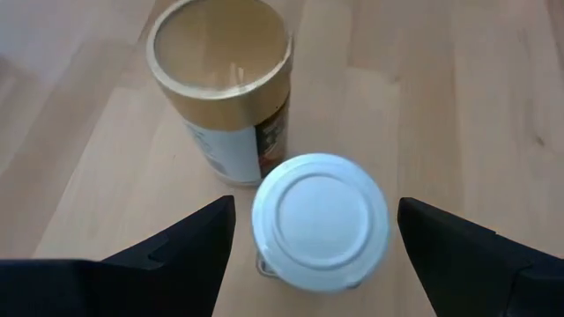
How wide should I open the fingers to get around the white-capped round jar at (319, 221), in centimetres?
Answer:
about 4.2 cm
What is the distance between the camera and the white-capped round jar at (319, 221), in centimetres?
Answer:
about 8.8 cm
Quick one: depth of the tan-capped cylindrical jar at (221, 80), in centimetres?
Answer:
about 11.1 cm
